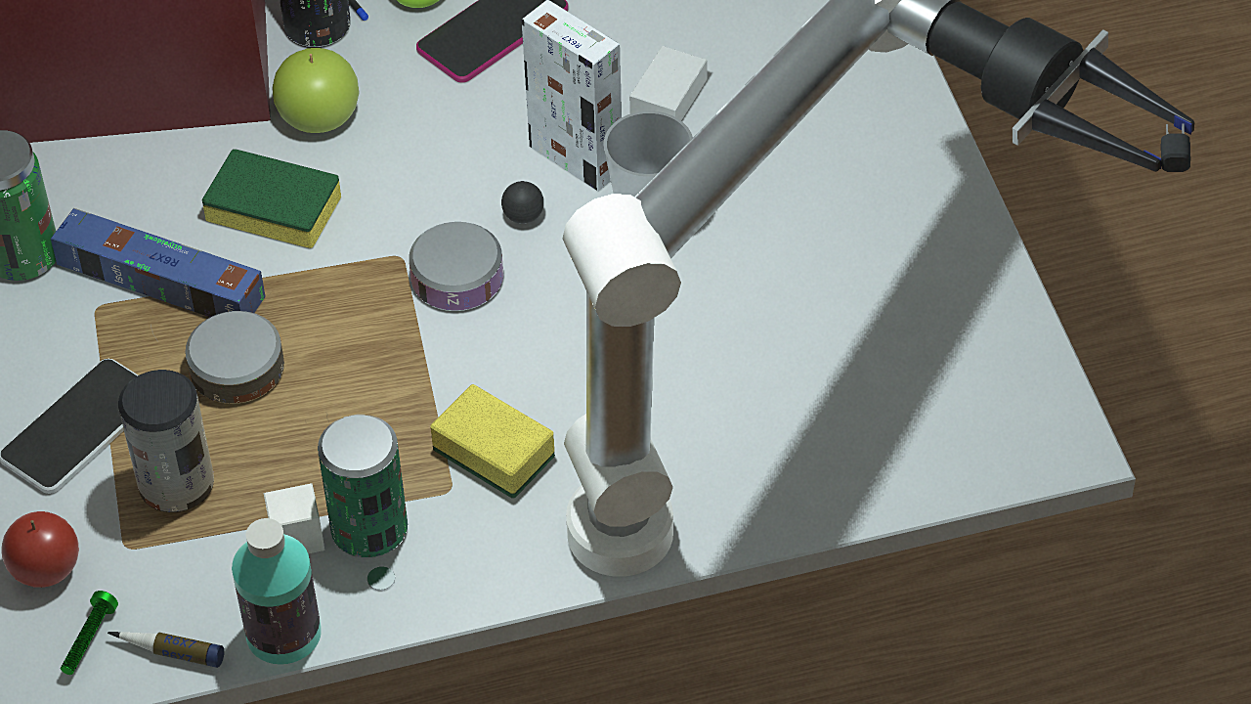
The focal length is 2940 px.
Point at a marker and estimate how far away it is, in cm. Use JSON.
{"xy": [176, 647], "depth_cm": 243.1}
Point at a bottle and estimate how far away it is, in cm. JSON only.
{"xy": [276, 594], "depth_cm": 236.3}
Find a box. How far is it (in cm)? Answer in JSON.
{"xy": [155, 266], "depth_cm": 266.9}
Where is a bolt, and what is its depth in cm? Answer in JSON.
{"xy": [89, 629], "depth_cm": 244.6}
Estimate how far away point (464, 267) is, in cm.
266.6
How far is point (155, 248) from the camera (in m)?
2.68
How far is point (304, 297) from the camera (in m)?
2.69
